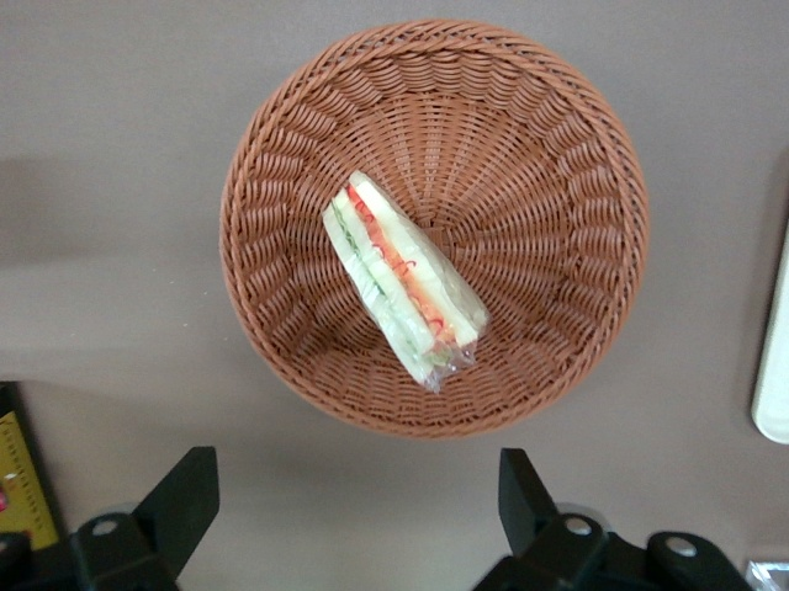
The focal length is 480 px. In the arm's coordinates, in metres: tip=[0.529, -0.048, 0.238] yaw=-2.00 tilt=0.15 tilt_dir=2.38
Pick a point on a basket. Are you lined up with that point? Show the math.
Basket: pixel (541, 149)
Spot straight below the gripper: (386, 323)
Gap right in the picture ≈ 0.106 m
Gap up in the picture ≈ 0.099 m
Picture right, in the arm's axes = (cos(yaw), sin(yaw)) = (cos(-2.00), sin(-2.00)) = (-0.416, -0.909)
Picture up, in the arm's axes = (-sin(yaw), cos(yaw)) = (0.909, -0.416)
Move = gap right × picture right + gap up × picture up = 0.106 × (-0.416, -0.909) + 0.099 × (0.909, -0.416) = (0.046, -0.138) m
Target = tip + move = (0.529, -0.048) + (0.046, -0.138) = (0.575, -0.186) m
Length of the move = √(0.046² + (-0.138)²) = 0.145 m
Lined up (within 0.02 m)? 0.145 ≥ 0.02, so no
